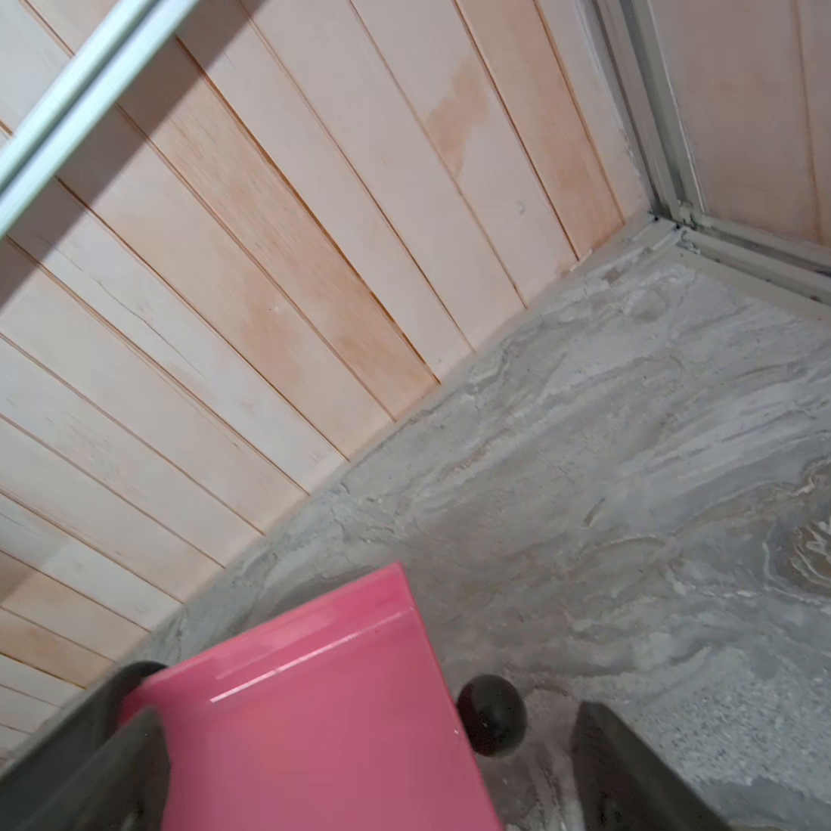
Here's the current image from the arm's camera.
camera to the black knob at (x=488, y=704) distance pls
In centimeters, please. 21.9 centimeters
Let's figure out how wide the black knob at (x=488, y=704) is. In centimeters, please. 2.8 centimeters
